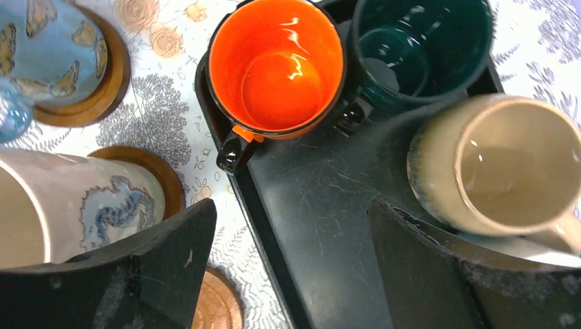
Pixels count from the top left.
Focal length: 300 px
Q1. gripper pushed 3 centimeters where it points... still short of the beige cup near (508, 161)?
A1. yes

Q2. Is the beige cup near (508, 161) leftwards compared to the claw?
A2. no

